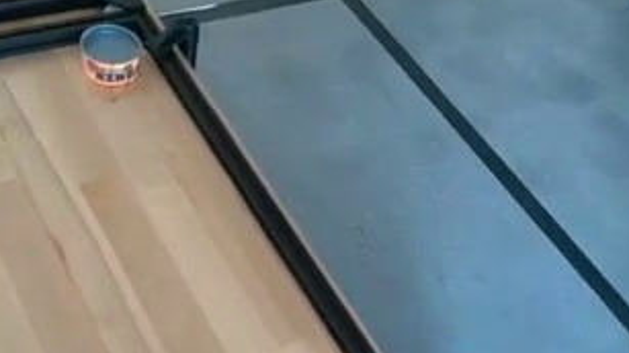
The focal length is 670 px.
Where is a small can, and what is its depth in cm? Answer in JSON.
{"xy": [111, 58], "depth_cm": 72.4}
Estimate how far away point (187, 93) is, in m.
0.75
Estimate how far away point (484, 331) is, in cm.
174.9
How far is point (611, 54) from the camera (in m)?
2.60
